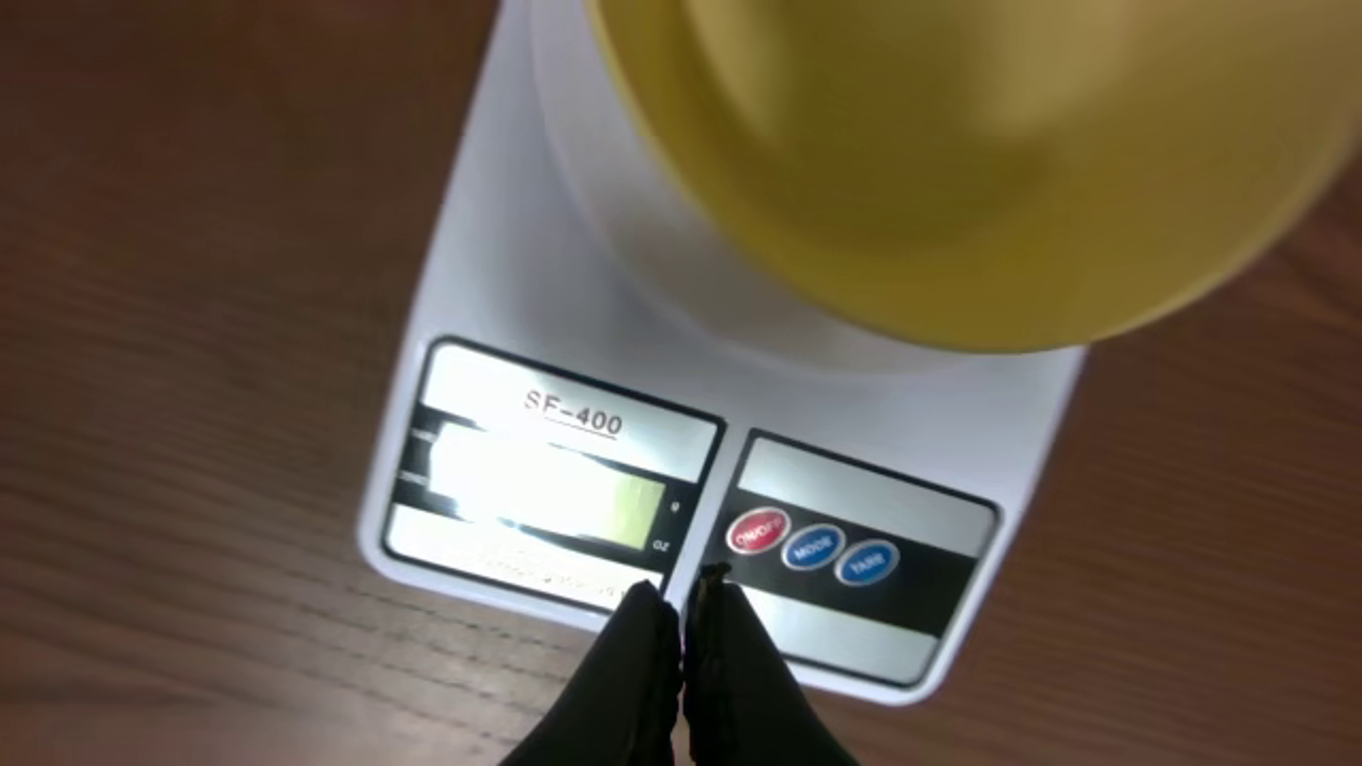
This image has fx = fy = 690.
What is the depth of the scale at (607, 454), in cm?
16.0
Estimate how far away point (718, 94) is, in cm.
13.0
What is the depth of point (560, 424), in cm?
15.5
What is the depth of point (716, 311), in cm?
14.5
